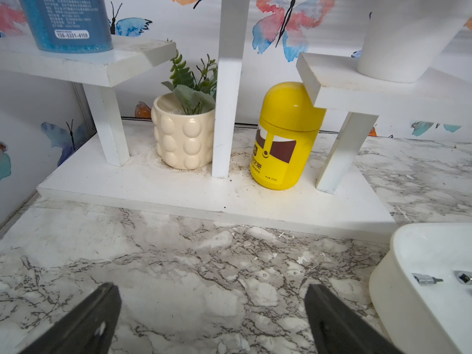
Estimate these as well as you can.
(1) My fingers vs the yellow bottle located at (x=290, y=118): how far apart, left to right?
Solution: right: 8.6 cm
(2) Advance the TCP 7 cm along its approach direction: would it remain short of the yellow bottle? (yes/no)
Solution: yes
